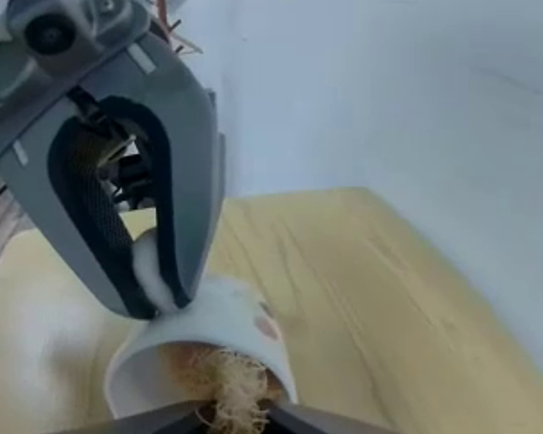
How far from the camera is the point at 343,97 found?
0.522 m

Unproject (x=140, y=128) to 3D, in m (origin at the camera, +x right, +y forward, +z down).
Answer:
(-0.055, 0.107, -0.040)

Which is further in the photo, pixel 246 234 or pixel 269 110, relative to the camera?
pixel 269 110

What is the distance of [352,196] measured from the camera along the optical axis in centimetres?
46.9

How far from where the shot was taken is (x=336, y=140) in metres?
0.572

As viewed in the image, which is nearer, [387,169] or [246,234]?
[246,234]

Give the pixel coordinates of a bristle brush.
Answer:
[233,399]

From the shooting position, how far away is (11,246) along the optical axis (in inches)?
11.07

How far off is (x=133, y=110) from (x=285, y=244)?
0.262m

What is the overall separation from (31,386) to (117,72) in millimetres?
247

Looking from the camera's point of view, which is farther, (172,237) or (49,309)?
(49,309)

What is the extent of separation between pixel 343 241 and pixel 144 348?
0.305 meters

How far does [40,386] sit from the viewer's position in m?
0.148

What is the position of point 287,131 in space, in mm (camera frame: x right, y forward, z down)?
(46, 760, -239)

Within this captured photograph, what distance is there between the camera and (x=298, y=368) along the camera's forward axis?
0.667 ft

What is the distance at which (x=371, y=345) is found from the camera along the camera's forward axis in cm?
23.0

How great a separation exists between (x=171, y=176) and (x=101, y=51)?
0.197 ft

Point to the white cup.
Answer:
[185,345]

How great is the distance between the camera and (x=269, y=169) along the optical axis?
3.068ft
